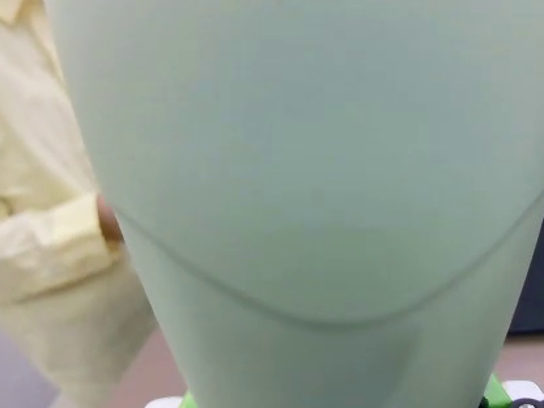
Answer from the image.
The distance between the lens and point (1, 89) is 530 millimeters.
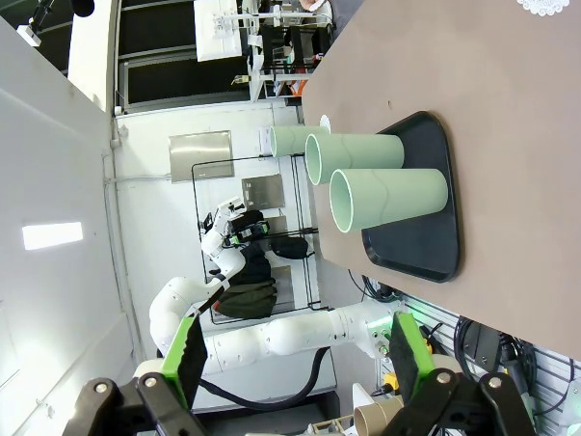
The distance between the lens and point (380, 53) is 601 millimeters.
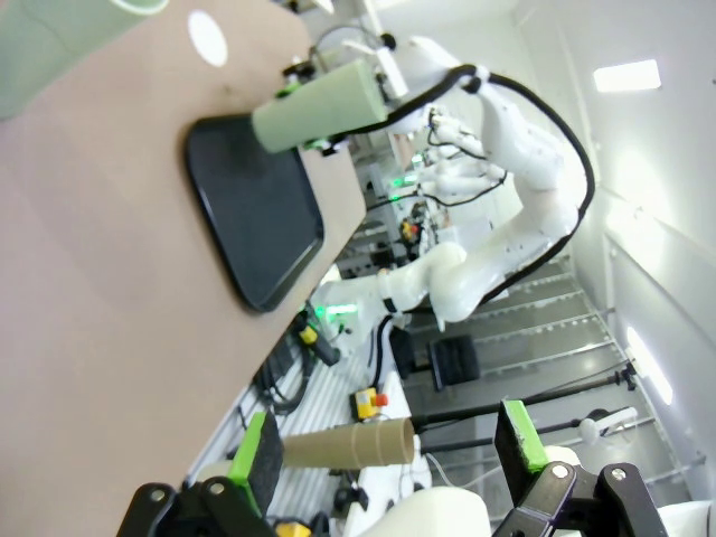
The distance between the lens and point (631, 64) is 2464 millimeters.
